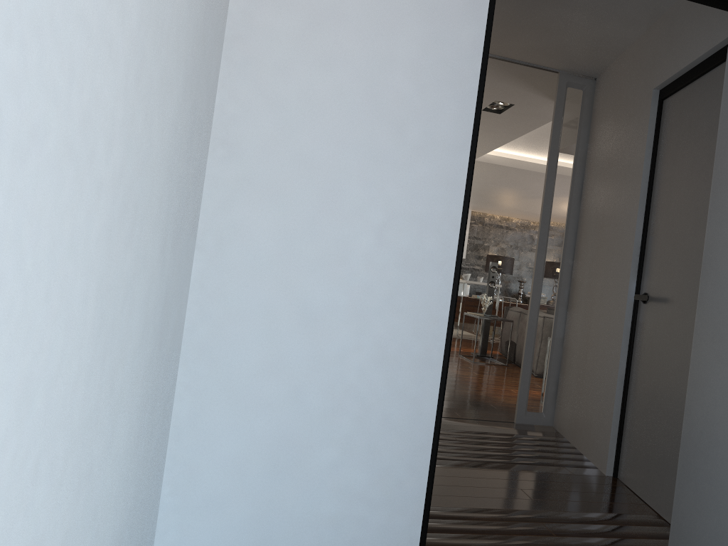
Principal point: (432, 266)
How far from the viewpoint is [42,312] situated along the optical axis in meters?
0.63

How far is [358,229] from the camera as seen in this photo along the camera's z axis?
188 cm

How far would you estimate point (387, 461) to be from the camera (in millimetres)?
1909

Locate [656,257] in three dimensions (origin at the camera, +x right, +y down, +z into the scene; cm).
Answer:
(114, -5, 319)

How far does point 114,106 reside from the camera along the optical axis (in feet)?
2.57

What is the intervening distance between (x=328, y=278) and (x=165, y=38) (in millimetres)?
942

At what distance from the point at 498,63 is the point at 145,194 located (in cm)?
377

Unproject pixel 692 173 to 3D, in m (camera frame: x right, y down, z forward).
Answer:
(1.21, -0.44, 2.91)

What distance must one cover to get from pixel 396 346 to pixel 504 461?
1.72m

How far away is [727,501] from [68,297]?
1.89 m

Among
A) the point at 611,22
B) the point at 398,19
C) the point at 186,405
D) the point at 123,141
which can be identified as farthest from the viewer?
the point at 611,22

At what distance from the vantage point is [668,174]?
3.17 metres

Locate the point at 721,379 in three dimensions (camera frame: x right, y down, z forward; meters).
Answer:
(0.93, 0.36, 2.01)

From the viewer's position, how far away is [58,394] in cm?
72

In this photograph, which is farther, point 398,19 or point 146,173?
point 398,19

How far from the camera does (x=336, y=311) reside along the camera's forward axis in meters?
1.87

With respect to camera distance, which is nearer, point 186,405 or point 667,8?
point 186,405

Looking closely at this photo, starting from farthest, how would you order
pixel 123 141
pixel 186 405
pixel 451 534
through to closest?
pixel 451 534 → pixel 186 405 → pixel 123 141

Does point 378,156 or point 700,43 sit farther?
point 700,43

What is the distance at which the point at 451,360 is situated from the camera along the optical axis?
7.50m

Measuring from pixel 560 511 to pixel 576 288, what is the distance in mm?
1902

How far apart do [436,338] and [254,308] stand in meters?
0.55

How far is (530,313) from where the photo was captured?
4.38 meters
